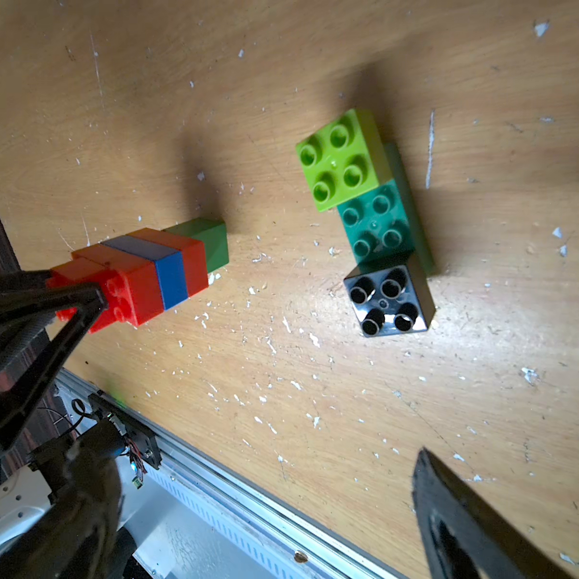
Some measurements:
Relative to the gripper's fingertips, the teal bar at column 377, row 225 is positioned 5.6 cm to the right, 4.2 cm up and 9.2 cm forward.
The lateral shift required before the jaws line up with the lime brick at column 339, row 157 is 3.3 cm to the right.
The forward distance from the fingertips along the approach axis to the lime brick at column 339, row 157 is 8.6 cm.
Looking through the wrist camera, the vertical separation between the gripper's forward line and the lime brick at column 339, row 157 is 7.2 cm up.
